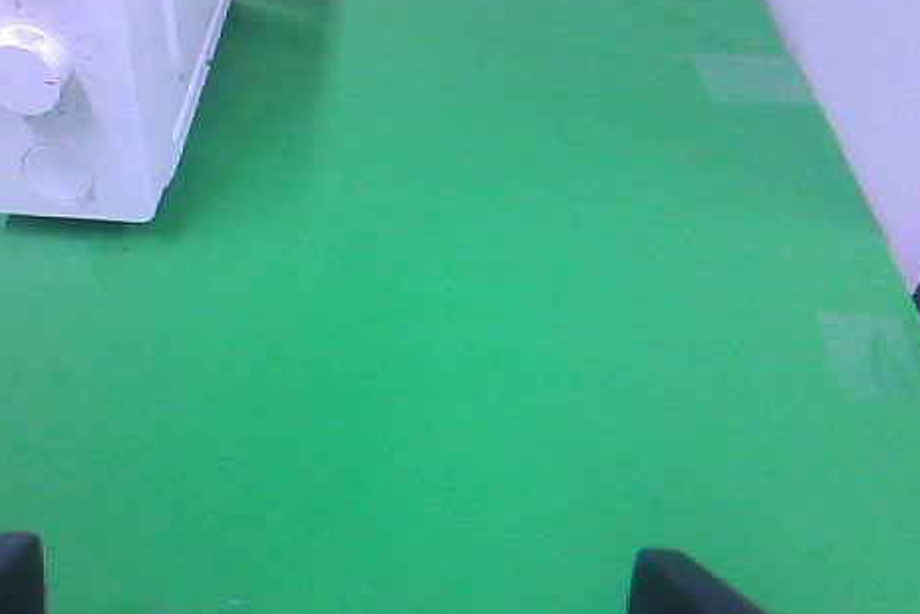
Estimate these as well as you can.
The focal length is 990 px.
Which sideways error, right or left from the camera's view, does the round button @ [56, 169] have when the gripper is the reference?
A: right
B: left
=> B: left
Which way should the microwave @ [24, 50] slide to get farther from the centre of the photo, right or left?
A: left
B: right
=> A: left
